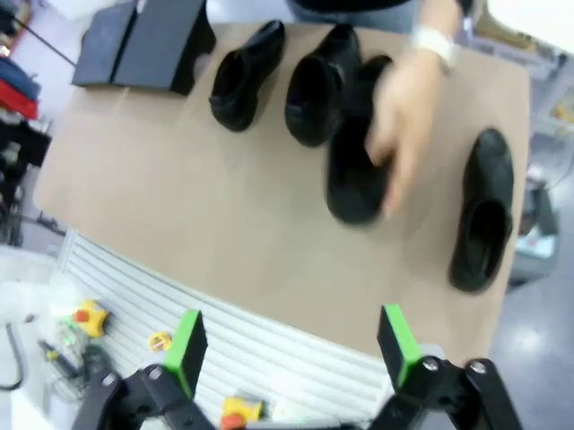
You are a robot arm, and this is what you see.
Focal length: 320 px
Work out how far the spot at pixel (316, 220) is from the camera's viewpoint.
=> 53.0 centimetres
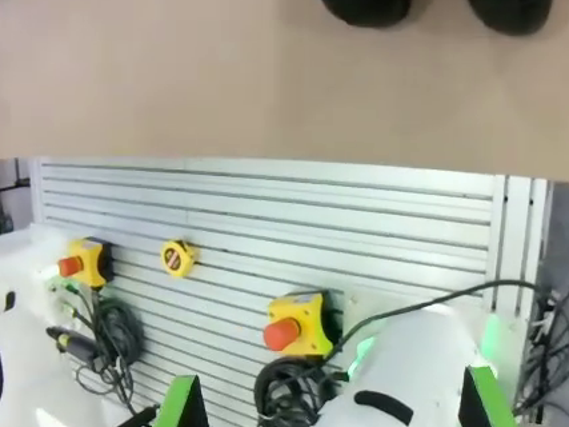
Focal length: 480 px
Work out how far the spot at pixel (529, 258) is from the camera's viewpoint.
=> 51.3 centimetres
